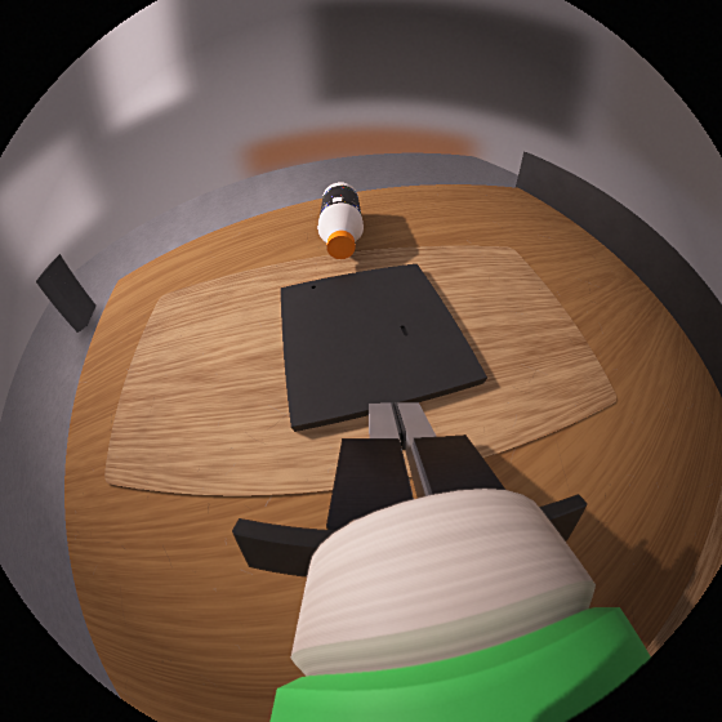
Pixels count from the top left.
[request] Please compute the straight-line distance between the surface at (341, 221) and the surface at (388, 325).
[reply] 13.9 centimetres
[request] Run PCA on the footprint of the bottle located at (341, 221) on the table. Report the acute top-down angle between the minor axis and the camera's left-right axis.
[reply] 1°
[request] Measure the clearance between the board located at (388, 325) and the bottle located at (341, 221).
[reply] 2.3 centimetres
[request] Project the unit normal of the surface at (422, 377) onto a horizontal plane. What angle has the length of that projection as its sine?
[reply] 0°
